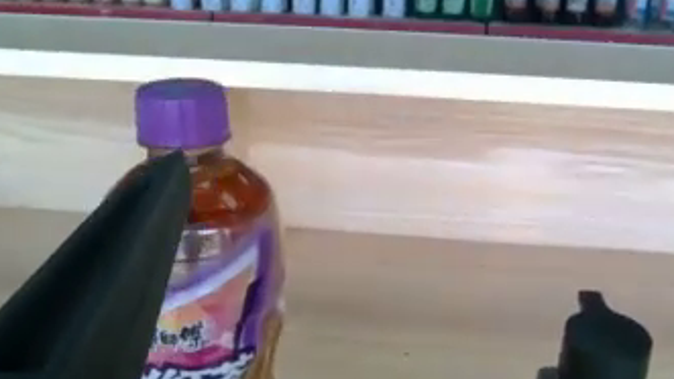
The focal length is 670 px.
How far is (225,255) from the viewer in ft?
0.732

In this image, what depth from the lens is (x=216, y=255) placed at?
0.222m

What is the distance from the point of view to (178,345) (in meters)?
0.225

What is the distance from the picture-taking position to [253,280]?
0.757 ft

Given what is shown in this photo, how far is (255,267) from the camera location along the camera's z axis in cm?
23.0

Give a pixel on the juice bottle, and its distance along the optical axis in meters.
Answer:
(208,318), 0.225 meters

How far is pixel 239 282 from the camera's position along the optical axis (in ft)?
0.745

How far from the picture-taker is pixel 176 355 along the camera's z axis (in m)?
0.227

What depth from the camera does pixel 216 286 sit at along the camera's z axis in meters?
0.223
